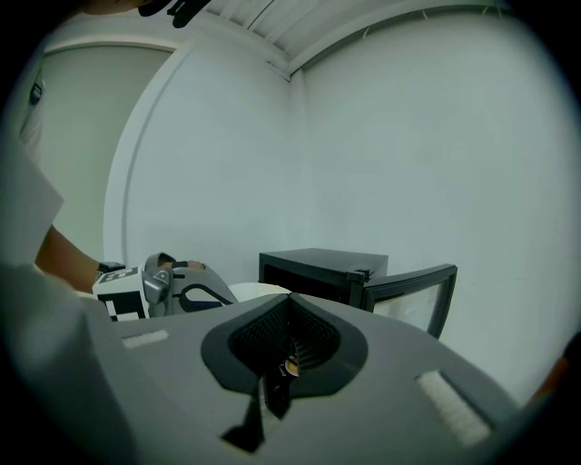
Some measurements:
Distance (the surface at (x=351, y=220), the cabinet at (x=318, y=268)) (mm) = 451
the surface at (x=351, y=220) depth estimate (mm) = 681
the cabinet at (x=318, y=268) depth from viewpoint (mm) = 335
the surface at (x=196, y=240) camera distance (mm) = 607
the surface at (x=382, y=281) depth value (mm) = 215
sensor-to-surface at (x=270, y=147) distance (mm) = 862
